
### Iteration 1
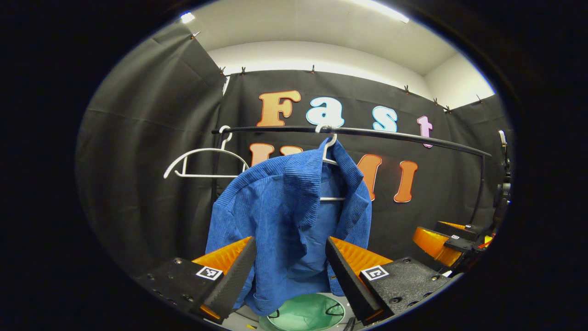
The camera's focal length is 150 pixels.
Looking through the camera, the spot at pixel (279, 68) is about 36in away.
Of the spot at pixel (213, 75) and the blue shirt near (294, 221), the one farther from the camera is the spot at pixel (213, 75).
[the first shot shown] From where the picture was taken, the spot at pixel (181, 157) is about 11in away.

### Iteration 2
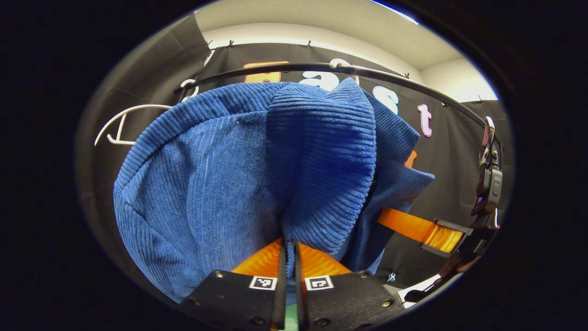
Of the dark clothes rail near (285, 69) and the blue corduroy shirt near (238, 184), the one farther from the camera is the dark clothes rail.

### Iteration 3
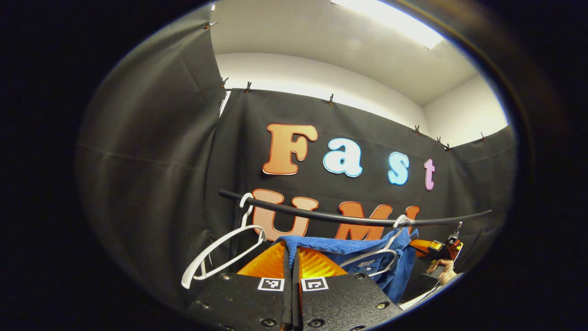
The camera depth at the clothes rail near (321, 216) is 10in.

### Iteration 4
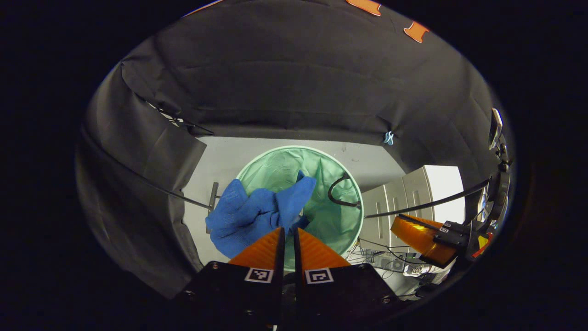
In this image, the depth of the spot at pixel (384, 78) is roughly 18in.
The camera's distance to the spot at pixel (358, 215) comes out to 15in.
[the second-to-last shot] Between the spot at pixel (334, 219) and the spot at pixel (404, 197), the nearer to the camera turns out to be the spot at pixel (334, 219).
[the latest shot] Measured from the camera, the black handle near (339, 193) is 18in away.
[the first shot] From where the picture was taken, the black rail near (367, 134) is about 11in away.
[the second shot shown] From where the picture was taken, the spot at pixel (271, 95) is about 4in away.
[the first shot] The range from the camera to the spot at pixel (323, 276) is 15in.
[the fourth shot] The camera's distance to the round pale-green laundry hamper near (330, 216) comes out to 19in.
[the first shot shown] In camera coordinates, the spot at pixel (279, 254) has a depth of 11in.
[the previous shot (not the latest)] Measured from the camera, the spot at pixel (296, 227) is 26in away.
